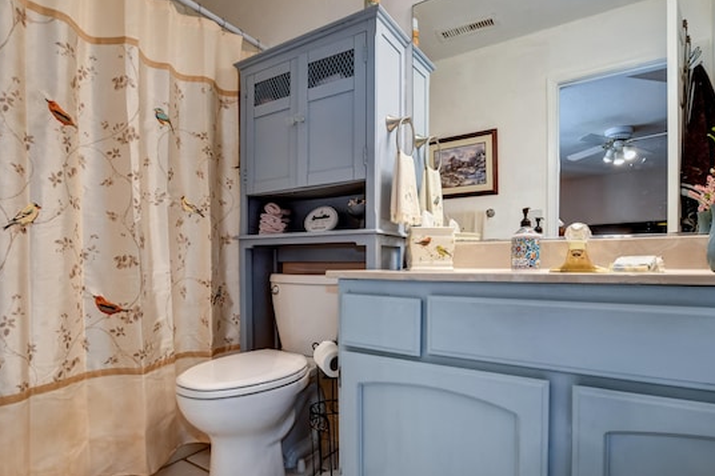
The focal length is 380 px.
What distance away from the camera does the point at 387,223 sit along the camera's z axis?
1.47 metres

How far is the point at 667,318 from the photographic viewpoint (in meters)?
0.74

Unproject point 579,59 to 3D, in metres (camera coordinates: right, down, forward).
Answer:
(0.77, -0.62, 1.37)

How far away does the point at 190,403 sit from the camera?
3.79ft

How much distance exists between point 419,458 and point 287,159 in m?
1.22

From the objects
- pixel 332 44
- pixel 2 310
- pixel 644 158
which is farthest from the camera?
pixel 332 44

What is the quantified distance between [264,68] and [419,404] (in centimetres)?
151

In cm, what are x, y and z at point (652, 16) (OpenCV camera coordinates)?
(94, -70, 126)

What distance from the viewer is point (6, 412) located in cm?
102

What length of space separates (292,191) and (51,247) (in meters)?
0.87

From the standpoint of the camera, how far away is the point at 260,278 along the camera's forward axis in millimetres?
1843

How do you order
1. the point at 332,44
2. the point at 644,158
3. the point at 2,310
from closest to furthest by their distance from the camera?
the point at 2,310 → the point at 644,158 → the point at 332,44

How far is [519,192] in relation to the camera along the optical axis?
144 cm

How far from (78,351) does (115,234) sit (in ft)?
1.37

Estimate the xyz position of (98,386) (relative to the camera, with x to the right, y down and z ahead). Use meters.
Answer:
(-0.92, 0.52, 1.28)

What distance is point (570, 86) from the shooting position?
138cm

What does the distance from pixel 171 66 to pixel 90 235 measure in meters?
0.77

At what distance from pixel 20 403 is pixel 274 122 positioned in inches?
52.2

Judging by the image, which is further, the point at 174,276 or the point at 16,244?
the point at 174,276

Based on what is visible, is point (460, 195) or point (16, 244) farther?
point (460, 195)

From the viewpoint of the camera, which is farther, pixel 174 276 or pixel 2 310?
pixel 174 276

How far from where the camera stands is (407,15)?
5.64 feet

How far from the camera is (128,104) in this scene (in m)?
1.35
